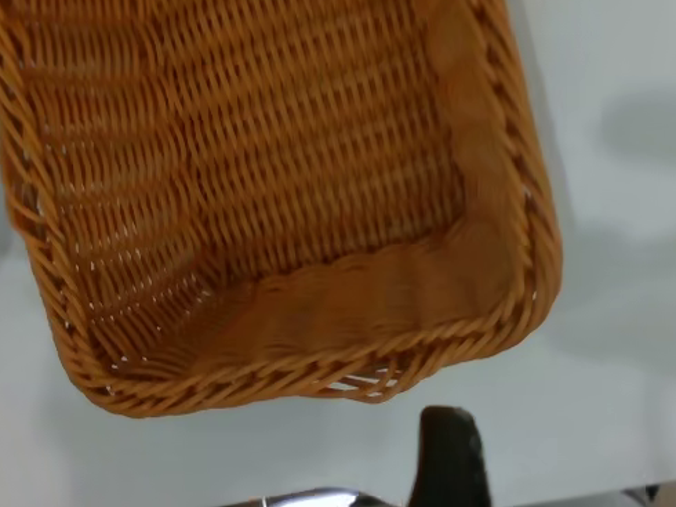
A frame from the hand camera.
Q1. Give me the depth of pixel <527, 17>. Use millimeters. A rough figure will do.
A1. 364

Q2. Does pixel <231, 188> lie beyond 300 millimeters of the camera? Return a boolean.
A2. True

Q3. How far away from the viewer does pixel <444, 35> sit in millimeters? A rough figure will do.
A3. 327

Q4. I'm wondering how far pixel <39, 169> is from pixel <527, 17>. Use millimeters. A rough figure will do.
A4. 214

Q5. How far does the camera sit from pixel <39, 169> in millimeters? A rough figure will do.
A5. 336

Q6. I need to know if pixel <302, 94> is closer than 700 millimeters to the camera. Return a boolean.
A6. True

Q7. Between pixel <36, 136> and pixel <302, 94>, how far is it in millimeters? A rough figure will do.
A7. 117

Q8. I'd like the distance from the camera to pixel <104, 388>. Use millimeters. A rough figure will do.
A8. 331

